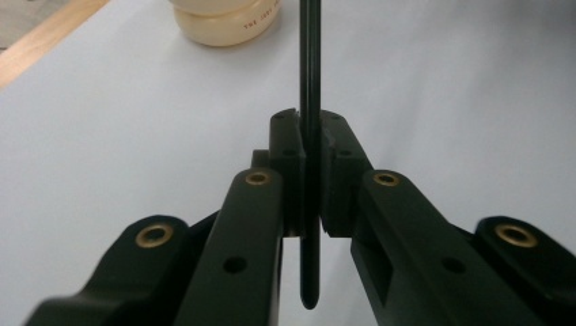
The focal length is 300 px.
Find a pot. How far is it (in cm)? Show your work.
Location: (224, 23)
Opposite edges: (178, 23), (271, 23)
Size in the image = 271 - 178 = 93 px
Real size: about 8.4 cm
Distance = focal length * real size / size in the image = 300 * 8.4 / 93 = 27.1 cm
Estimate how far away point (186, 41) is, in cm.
28.8
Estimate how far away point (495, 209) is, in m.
0.18
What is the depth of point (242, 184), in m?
0.08
